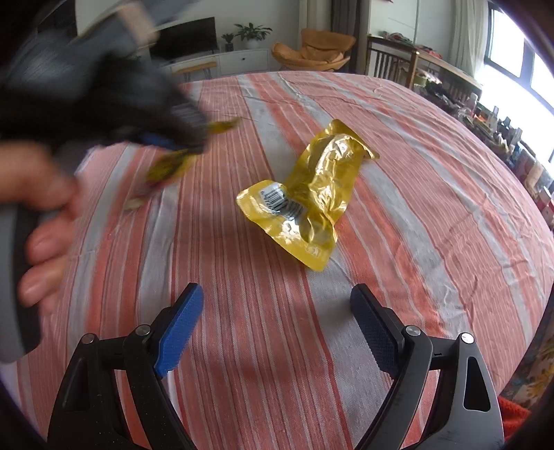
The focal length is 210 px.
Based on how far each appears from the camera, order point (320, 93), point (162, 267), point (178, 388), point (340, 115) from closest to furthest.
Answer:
point (178, 388) < point (162, 267) < point (340, 115) < point (320, 93)

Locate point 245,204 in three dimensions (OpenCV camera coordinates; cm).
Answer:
(-1.7, -1.5, 12.3)

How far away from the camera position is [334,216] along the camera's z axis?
147 mm

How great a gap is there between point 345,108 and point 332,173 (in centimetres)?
21.7

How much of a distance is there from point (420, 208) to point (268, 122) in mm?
207

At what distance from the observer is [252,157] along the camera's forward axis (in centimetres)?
20.6

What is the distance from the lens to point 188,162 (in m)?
0.205

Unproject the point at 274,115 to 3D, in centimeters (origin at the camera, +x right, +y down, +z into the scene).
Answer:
(0.0, -16.0, 27.1)

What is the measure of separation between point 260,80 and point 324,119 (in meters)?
0.264

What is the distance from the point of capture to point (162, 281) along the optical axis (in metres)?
0.127

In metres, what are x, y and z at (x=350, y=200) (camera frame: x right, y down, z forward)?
(0.063, -0.024, 0.168)

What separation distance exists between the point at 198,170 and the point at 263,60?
2.745 m

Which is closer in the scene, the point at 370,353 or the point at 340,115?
the point at 370,353

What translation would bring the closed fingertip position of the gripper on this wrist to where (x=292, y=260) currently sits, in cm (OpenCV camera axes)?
(1.0, -1.7, 0.7)

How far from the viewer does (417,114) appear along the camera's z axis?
0.318 m

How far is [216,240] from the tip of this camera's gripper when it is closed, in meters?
0.054

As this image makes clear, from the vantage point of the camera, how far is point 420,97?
0.434m

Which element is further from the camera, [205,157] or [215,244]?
[205,157]

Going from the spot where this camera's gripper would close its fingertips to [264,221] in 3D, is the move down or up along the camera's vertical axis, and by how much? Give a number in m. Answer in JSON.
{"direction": "up", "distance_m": 0.041}

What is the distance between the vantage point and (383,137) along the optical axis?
23.9cm

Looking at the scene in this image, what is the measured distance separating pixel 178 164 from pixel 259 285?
14.8 centimetres

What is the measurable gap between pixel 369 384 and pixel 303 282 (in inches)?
2.96

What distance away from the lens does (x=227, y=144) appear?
0.738 feet

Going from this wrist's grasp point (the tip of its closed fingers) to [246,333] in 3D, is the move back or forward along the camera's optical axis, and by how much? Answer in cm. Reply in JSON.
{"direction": "back", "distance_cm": 2.1}

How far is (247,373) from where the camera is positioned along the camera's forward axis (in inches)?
3.71

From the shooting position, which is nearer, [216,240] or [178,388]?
[178,388]

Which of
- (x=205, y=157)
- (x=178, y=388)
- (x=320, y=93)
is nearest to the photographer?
(x=178, y=388)
